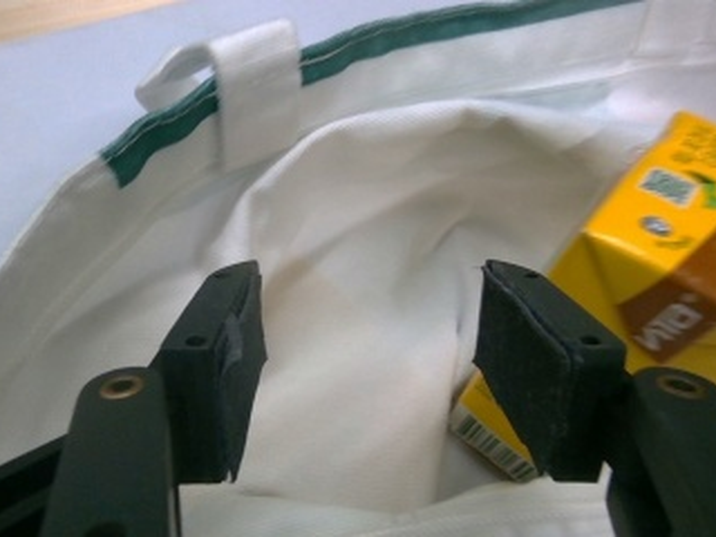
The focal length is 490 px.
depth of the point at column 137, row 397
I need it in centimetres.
6.2
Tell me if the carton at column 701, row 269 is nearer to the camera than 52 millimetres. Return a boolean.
false
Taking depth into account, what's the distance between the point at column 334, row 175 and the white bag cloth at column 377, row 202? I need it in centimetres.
3.0
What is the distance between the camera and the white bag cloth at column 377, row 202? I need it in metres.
0.181
